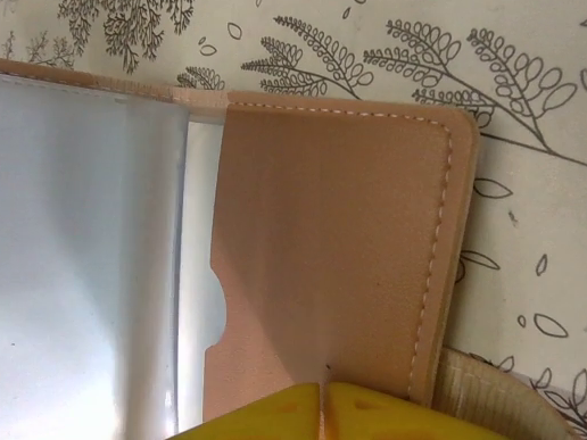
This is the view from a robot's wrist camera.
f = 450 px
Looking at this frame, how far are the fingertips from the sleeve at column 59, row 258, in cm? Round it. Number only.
7
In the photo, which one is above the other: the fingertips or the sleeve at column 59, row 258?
the sleeve at column 59, row 258
